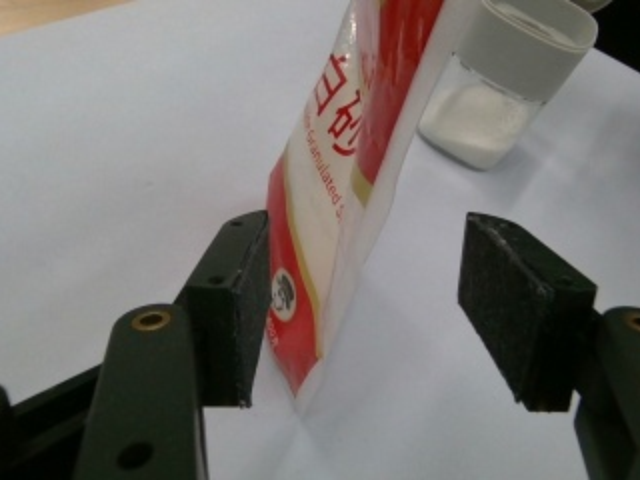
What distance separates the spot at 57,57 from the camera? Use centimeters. about 29 centimetres
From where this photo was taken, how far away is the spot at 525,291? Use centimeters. about 8 centimetres
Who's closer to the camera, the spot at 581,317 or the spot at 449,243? the spot at 581,317
